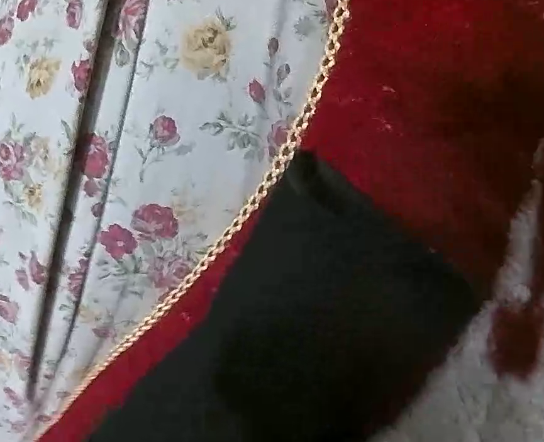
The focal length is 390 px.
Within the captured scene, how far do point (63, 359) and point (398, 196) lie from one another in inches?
10.63

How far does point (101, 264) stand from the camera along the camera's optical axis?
21.8 centimetres

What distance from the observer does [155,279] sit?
9.10 inches

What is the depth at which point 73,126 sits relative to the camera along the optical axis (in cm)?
18.1

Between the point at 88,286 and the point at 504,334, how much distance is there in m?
0.228

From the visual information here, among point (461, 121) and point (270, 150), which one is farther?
point (270, 150)

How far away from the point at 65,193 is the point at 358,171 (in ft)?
0.510

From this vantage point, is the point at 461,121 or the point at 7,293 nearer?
the point at 461,121

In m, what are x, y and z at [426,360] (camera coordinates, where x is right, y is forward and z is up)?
(0.047, 0.102, -0.037)

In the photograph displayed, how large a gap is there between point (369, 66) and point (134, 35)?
10.6cm

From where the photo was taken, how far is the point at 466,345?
9.7 cm

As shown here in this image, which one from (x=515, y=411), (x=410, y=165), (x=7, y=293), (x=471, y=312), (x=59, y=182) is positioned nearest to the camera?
(x=515, y=411)

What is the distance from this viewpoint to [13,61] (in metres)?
0.182

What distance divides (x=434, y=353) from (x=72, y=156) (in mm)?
191

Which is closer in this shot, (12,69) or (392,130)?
(392,130)

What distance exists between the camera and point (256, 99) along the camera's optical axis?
0.178 m

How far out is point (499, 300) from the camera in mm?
97

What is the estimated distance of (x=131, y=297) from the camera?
0.774 ft

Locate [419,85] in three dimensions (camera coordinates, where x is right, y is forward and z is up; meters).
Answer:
(0.054, 0.127, 0.050)

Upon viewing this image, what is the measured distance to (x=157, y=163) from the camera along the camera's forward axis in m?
0.193

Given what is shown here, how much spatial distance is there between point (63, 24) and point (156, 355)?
7.83 inches

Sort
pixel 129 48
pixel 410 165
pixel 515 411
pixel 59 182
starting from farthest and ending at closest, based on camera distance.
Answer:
pixel 59 182, pixel 129 48, pixel 410 165, pixel 515 411

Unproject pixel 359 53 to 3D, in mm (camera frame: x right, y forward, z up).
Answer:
(37, 145, 69)
